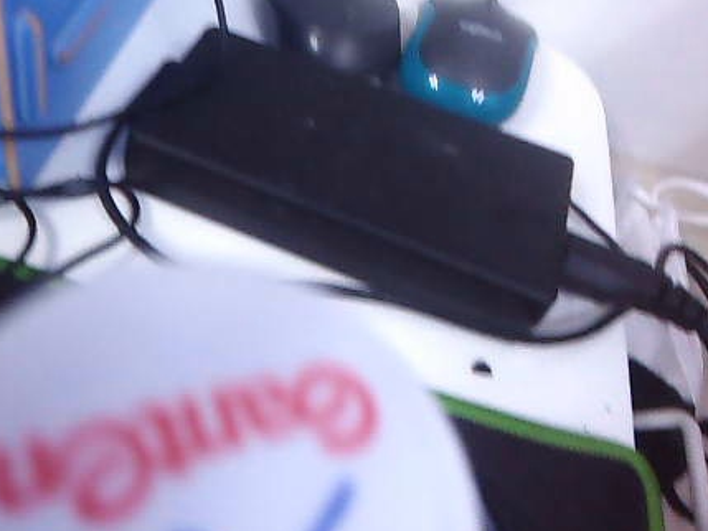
[INFO] finger-to-power brick at (354, 173) gap: 18.6 centimeters
